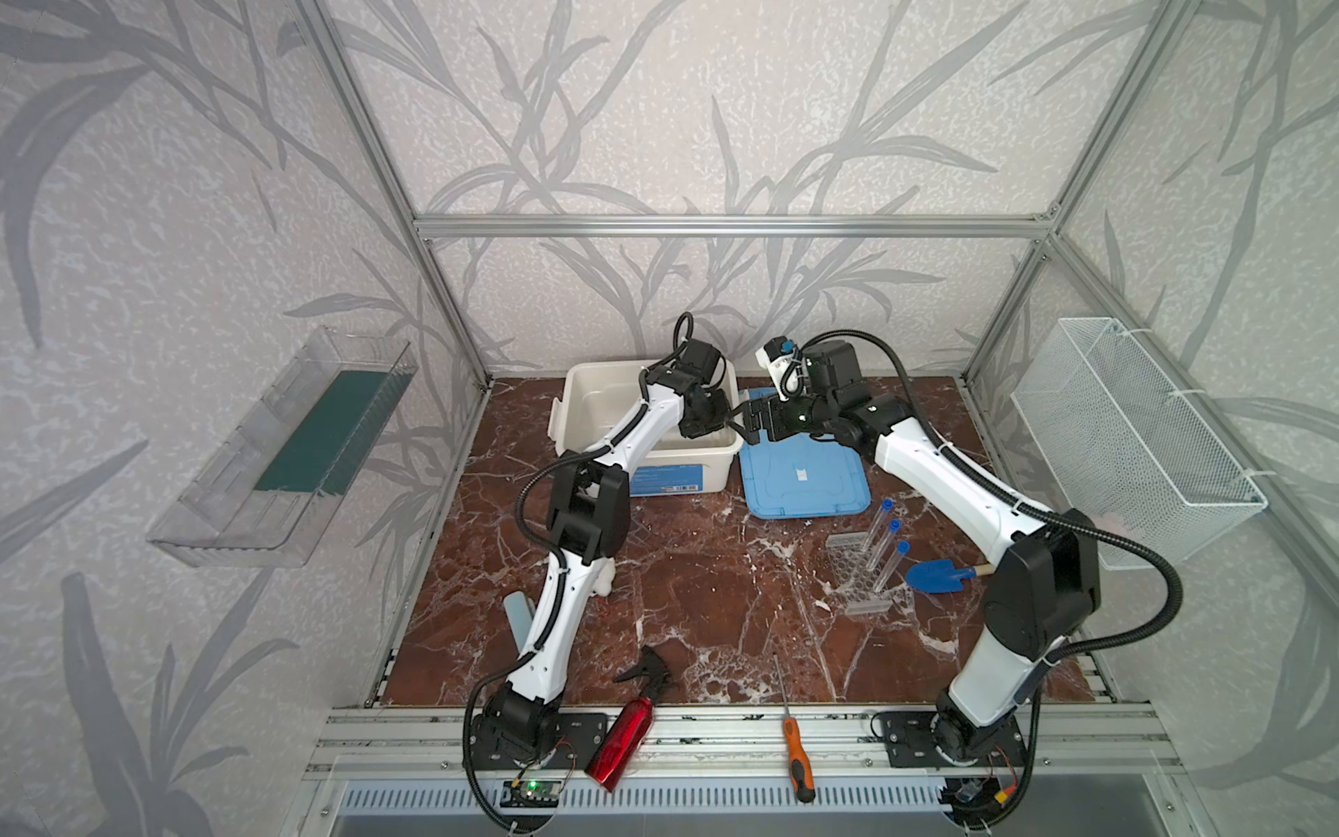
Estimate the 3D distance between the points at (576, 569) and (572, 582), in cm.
1.7
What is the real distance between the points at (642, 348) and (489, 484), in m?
0.46
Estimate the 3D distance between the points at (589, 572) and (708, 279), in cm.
67.5
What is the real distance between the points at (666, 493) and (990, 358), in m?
0.82
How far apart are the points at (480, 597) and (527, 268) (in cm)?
64.2
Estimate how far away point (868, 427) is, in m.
0.60
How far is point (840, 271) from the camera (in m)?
1.07
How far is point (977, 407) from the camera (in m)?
1.24
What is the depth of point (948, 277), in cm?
108.8
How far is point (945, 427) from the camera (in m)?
1.15
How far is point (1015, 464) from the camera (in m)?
1.13
